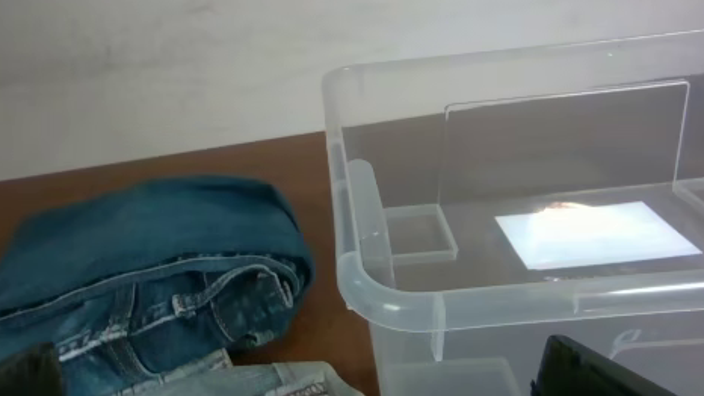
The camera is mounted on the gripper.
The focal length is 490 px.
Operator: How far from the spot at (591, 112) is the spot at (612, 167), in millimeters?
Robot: about 64 mm
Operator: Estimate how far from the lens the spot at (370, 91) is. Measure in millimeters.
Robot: about 382 mm
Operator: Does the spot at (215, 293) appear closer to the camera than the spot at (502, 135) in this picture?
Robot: yes
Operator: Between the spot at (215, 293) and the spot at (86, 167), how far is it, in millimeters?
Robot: about 410 mm
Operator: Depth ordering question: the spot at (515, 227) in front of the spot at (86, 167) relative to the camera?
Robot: yes
